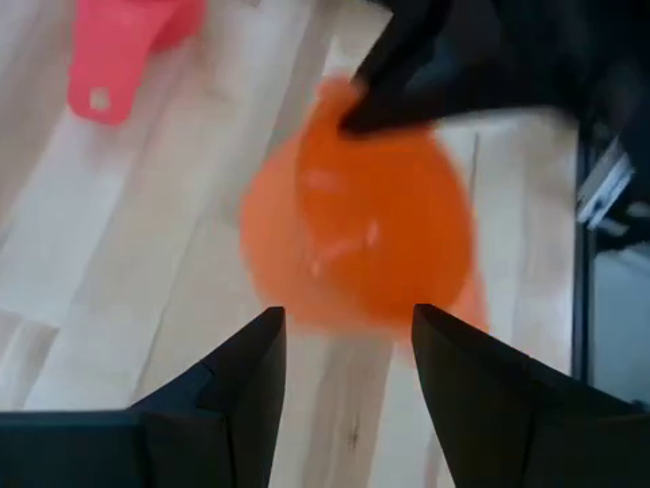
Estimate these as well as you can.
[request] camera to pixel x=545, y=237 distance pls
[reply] Its depth is about 32.8 cm.
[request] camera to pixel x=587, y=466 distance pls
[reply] Its depth is about 5.0 cm.
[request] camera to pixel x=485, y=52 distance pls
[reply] Its depth is about 12.7 cm.
